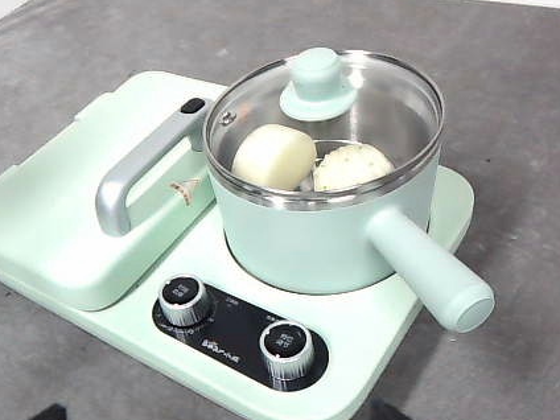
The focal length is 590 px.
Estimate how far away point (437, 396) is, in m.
0.408
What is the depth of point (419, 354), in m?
0.431
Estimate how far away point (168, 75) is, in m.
0.577
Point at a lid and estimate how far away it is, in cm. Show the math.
Location: (326, 97)
Endpoints: (205, 128), (441, 128)
Span in the image = 441 - 205 = 236 px
Physical span ~ 15.2 cm
Depth = focal length * physical span / span in the image = 590 * 15.2 / 236 = 38.0 cm
